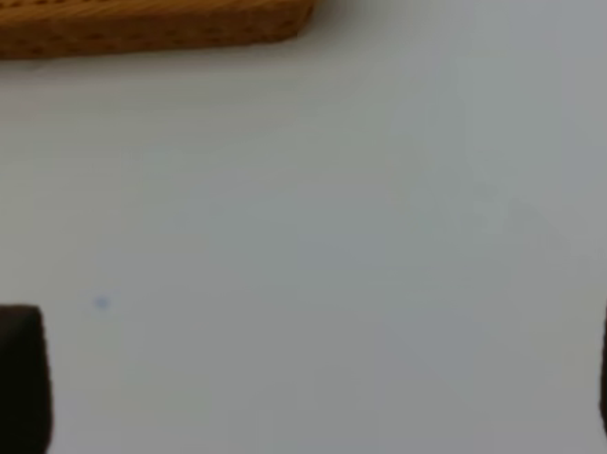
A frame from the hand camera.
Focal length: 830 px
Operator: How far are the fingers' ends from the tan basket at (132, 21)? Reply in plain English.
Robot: Measured from the fingertips, the tan basket at (132, 21) is 15.8 inches away.
